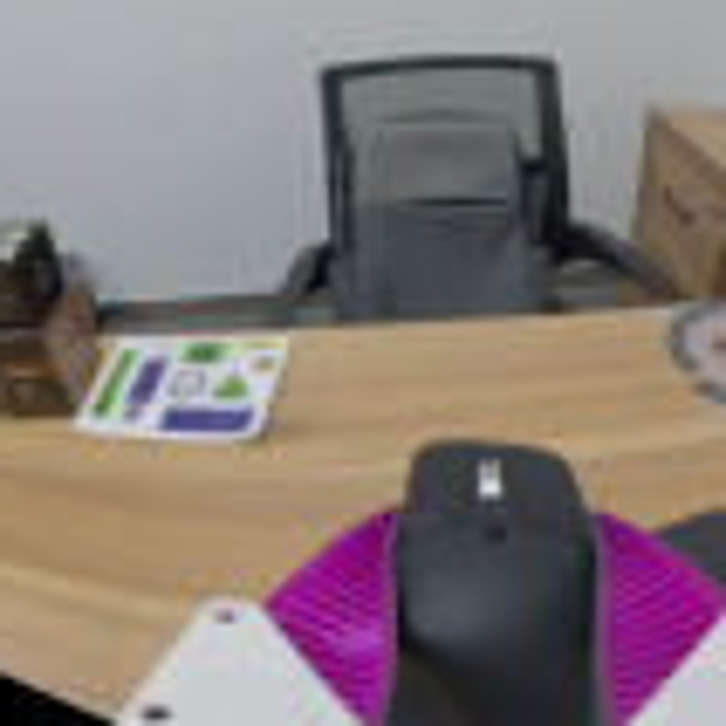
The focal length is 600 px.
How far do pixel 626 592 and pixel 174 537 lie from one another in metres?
0.380

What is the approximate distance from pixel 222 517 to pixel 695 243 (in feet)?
3.240

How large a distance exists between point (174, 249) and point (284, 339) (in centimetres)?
136.0

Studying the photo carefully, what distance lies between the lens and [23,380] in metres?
0.498

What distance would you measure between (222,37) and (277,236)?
607 mm

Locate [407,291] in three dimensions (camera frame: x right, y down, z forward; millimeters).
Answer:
(65, -107, 894)

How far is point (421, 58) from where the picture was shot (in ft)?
3.144

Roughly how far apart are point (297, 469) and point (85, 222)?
162.4cm

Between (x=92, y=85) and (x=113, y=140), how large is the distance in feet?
0.592

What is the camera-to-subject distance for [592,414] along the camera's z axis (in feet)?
1.551

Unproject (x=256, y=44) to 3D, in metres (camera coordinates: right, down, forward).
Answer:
(-0.320, -0.811, 1.407)

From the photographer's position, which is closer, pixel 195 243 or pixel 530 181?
pixel 530 181

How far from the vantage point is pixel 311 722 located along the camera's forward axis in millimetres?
78

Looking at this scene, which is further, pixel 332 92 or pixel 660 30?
pixel 660 30

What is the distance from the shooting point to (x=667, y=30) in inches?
50.37

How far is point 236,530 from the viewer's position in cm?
42.3

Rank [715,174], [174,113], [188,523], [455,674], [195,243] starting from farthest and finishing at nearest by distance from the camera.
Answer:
[195,243] > [174,113] > [715,174] > [188,523] > [455,674]

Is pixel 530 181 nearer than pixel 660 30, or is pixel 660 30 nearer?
pixel 530 181

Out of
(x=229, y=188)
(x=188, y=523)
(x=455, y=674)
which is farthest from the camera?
(x=229, y=188)

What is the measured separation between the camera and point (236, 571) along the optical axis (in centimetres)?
39.6

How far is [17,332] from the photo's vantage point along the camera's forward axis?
18.45 inches

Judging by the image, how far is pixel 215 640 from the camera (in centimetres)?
10.0

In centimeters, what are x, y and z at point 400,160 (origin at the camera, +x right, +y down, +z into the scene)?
(5.0, -30.5, 87.8)
